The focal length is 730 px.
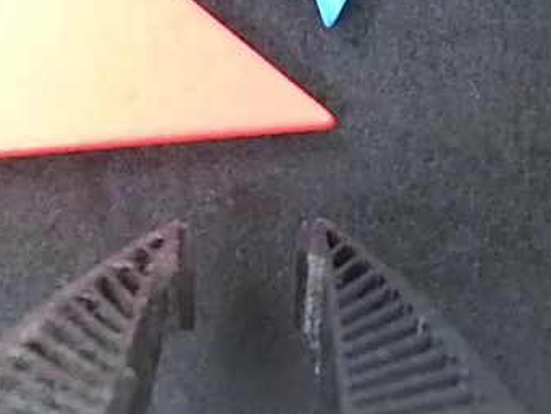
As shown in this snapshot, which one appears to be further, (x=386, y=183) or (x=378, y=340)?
(x=386, y=183)

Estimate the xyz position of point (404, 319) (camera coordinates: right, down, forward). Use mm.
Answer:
(18, 16, 104)

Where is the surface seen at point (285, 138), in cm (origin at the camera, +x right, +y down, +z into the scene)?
(0.2, -1.4, 14.3)

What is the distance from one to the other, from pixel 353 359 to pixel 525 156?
0.224 ft

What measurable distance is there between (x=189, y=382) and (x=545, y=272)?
0.236 feet

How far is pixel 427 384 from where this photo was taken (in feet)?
0.31

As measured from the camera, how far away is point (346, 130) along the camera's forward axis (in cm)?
14.3

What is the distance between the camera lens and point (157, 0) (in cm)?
13.3

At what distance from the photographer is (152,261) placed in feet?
0.38

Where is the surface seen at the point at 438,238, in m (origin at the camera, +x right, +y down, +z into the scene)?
(0.032, 0.006, 0.144)

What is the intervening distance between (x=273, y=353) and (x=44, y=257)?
1.87 inches

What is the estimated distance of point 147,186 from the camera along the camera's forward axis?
14.2 centimetres

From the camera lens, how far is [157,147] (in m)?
0.14

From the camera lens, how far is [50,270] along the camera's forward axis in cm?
14.1

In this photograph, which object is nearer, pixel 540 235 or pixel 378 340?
pixel 378 340

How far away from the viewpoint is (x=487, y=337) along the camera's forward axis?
0.472 ft

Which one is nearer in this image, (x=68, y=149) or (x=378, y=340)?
(x=378, y=340)

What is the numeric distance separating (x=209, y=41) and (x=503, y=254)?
0.07m

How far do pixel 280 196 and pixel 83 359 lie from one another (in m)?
0.06

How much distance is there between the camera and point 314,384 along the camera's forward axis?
0.14 m
